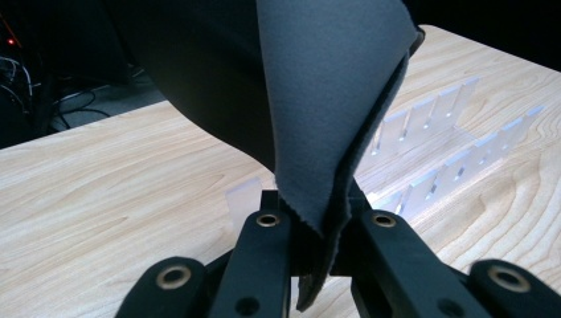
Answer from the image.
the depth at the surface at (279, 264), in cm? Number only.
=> 6.1
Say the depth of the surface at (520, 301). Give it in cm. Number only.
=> 5.3
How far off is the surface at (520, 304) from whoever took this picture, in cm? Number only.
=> 5.2
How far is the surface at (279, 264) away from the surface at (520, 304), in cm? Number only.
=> 4.5
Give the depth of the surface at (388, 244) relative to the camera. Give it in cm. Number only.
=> 6.8
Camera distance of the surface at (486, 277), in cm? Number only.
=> 5.9
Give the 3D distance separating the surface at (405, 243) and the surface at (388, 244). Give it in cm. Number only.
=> 0.4
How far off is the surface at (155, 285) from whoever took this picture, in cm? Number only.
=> 5.7
